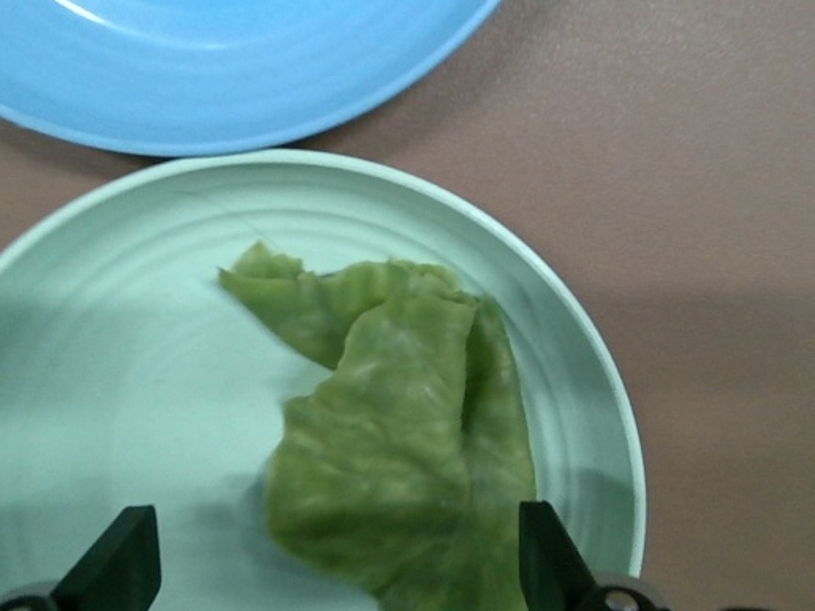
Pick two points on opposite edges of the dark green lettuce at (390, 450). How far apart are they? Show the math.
Actual span ~ 8.0 cm
Endpoints: (268, 474), (526, 424)
Span in the image = sqrt((526 - 268)**2 + (474 - 424)**2) = 263 px
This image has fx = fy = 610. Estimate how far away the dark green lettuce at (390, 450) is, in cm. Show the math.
Depth = focal length * actual span / span in the image = 610 * 8.0 / 263 = 18.6 cm
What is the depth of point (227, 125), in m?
0.162
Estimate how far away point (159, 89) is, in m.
0.167
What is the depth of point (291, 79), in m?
0.168
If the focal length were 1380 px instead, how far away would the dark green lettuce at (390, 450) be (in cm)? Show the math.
Depth = focal length * actual span / span in the image = 1380 * 8.0 / 263 = 42.0 cm
